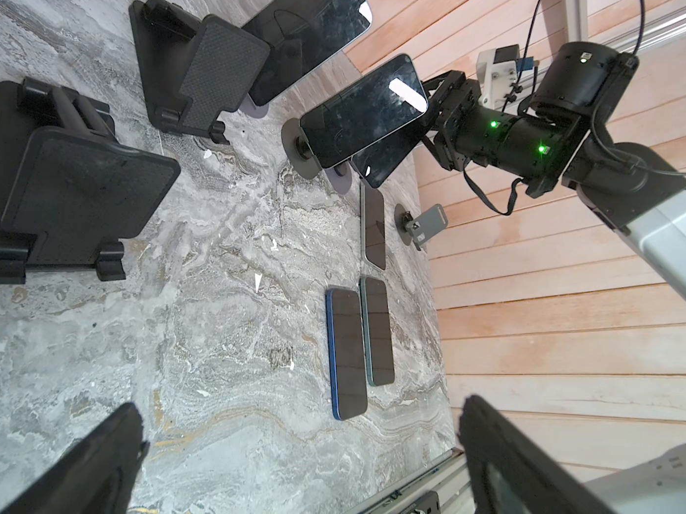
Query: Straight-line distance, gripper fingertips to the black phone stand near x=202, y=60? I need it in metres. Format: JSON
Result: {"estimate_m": 0.253}
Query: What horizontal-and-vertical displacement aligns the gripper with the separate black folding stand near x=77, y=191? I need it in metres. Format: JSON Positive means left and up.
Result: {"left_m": 0.111, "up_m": 0.028}
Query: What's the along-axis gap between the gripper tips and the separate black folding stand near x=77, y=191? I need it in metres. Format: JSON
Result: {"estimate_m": 0.099}
